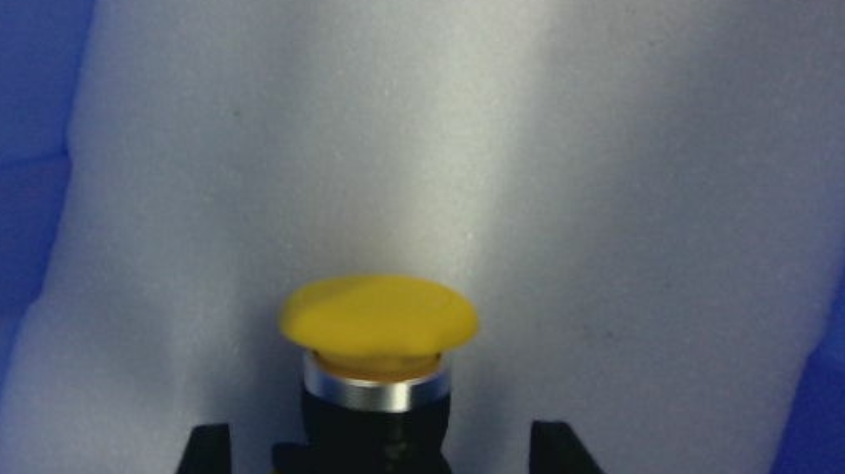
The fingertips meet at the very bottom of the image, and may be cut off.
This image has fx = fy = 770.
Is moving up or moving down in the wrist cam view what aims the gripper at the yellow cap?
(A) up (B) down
A
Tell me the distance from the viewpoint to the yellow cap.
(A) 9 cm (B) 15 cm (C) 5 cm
B
